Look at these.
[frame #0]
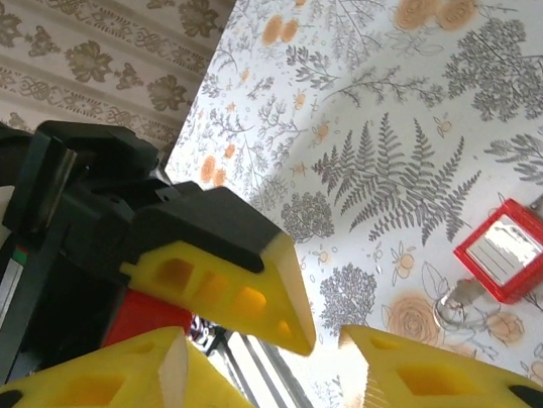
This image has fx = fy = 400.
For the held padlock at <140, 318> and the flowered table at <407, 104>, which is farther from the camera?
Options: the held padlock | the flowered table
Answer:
the flowered table
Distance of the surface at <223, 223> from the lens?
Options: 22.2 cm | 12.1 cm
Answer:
12.1 cm
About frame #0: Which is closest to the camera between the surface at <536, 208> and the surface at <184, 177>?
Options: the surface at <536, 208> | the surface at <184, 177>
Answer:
the surface at <536, 208>
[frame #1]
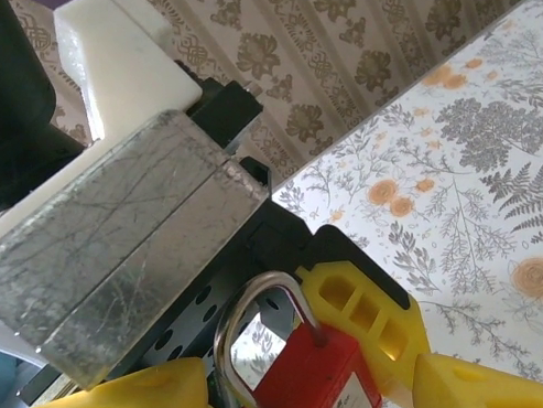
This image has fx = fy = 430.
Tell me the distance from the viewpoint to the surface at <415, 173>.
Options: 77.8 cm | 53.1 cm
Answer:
53.1 cm
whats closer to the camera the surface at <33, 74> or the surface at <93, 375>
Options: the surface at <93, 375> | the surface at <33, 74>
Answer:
the surface at <93, 375>
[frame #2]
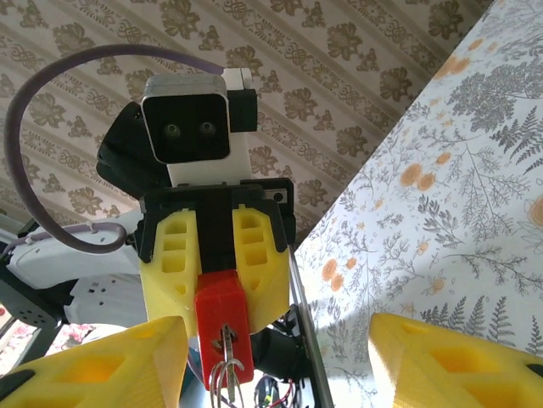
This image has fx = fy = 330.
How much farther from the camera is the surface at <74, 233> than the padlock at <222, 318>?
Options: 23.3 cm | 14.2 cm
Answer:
23.3 cm
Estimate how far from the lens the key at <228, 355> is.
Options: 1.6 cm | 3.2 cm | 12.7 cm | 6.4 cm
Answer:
12.7 cm
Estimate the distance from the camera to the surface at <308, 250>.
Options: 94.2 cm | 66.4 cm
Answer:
66.4 cm
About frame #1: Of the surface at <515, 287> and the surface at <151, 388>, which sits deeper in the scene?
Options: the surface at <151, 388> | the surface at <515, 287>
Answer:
the surface at <515, 287>
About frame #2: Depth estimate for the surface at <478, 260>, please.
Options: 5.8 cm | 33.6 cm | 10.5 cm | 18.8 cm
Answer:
33.6 cm
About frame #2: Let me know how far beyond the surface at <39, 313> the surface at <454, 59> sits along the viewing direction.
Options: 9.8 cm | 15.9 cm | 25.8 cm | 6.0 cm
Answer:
15.9 cm
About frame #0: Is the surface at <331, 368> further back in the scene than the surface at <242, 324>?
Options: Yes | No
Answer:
Yes
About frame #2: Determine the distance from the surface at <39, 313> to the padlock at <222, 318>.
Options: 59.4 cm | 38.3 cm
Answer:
38.3 cm
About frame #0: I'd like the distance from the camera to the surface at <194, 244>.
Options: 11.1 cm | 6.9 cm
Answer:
11.1 cm
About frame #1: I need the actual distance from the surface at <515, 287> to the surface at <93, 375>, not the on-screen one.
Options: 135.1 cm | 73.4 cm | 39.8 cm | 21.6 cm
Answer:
39.8 cm
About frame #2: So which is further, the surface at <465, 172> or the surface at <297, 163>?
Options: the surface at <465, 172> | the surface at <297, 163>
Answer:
the surface at <297, 163>
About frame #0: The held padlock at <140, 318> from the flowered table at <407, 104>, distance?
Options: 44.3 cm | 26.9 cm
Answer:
26.9 cm
